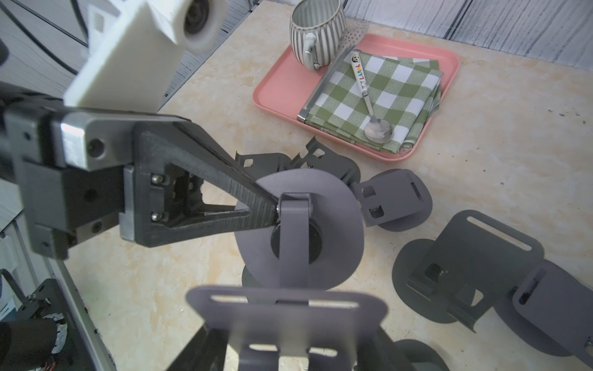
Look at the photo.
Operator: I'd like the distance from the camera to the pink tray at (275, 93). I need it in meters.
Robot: around 0.403 m
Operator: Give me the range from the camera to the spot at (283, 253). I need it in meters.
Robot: around 0.099 m
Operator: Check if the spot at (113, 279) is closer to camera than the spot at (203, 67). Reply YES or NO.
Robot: YES
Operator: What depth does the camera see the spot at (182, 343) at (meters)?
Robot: around 0.278 m
